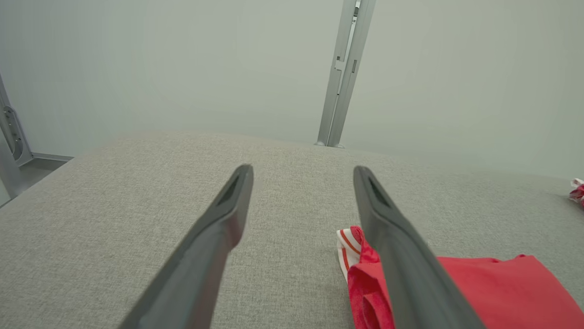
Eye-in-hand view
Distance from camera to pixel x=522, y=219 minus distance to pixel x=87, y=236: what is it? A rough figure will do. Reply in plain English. The difference in camera distance, pixel x=522, y=219 minus pixel x=87, y=236, is 4 inches.
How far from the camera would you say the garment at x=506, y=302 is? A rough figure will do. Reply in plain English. The garment at x=506, y=302 has a depth from the camera of 7 inches.
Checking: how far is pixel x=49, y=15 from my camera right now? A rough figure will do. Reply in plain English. Looking through the camera, pixel x=49, y=15 is about 25 inches away.
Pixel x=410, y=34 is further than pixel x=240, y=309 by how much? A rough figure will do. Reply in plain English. How much farther pixel x=410, y=34 is than pixel x=240, y=309 from the camera: 18 inches.
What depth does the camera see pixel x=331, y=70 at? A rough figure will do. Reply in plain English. Along the camera's viewing axis, pixel x=331, y=70 is 28 inches out.
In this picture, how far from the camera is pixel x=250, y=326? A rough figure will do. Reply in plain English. The distance between the camera and pixel x=250, y=326 comes out to 8 inches.
